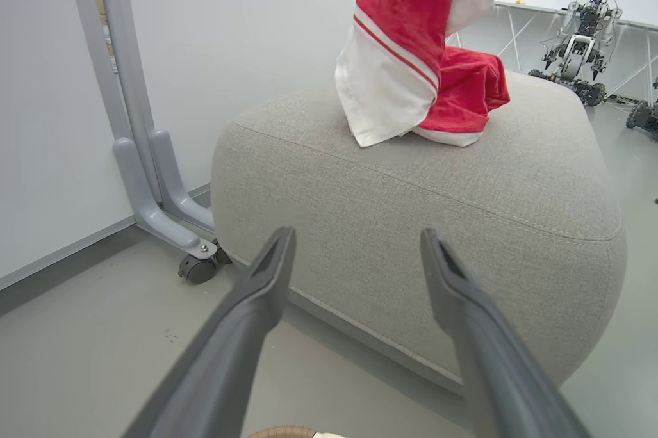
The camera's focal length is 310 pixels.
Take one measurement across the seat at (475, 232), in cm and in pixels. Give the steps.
Real span: about 51.4 cm
Endpoints: (227, 252), (622, 221)
Span in the image = sqrt((622 - 227)^2 + (252 - 221)^2) = 396 px
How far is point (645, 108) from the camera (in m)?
1.96
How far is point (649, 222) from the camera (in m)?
1.01
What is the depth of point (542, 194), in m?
0.31
